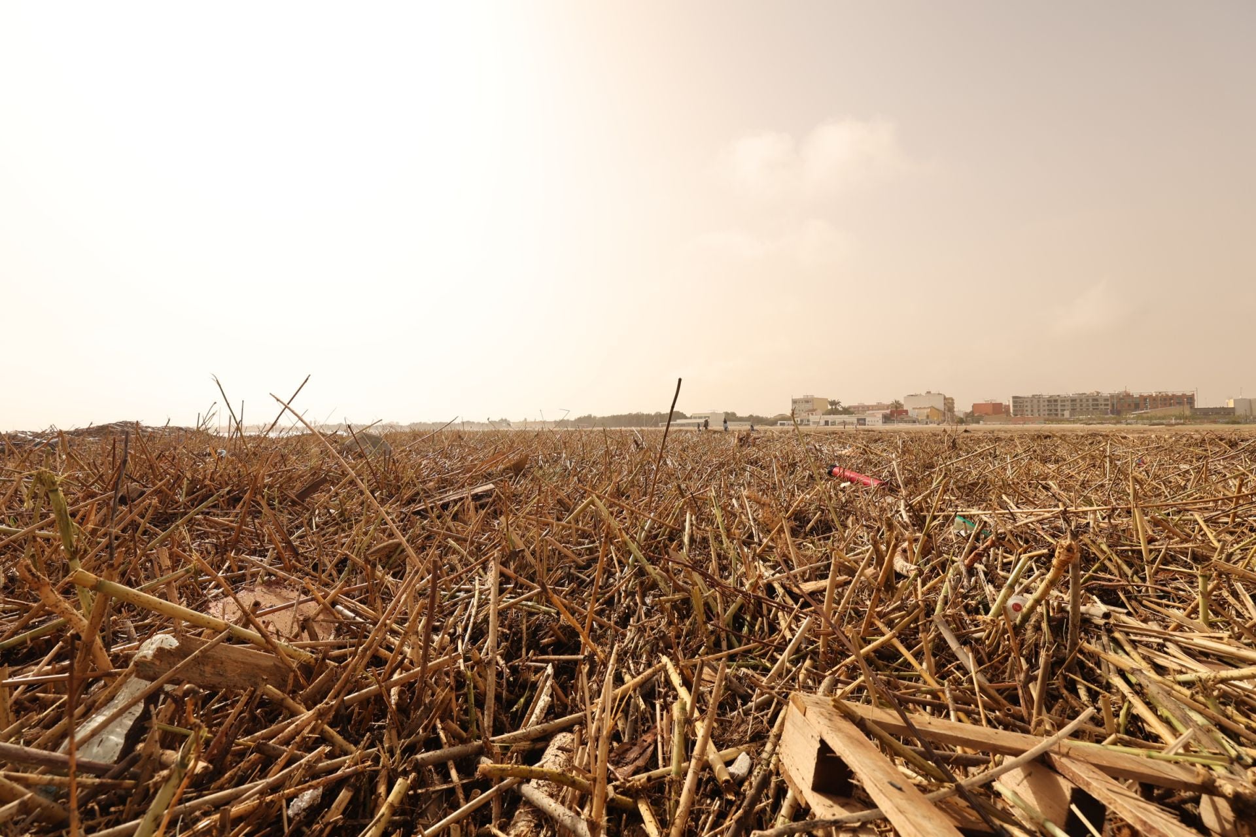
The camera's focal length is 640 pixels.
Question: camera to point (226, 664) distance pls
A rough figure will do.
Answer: 104 cm

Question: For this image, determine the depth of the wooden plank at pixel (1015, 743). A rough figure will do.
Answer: 103 cm

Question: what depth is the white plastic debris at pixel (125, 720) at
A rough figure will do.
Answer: 103 cm

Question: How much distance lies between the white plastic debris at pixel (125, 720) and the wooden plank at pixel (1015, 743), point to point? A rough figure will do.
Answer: 144 cm

